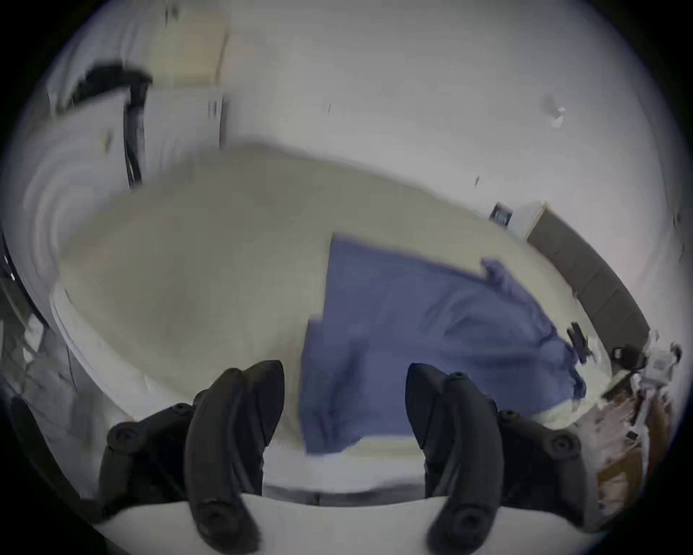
1. So is the surface at (386,163) further from the camera than 70 cm, would you say?
yes
2. Depth to the surface at (277,263), please. (Unit: centimeters) Reply in plain English.
Close to 31 cm.
3. Along the viewing direction, how far away is the surface at (236,159) in centimeters? Reply in plain English.
It's about 67 cm away.
4. Say the depth of the surface at (484,209). (Unit: centimeters) Reply in plain English.
Depth: 112 cm.
5. Camera distance of the surface at (493,187) in centimeters? Reply in plain English.
Its depth is about 101 cm.
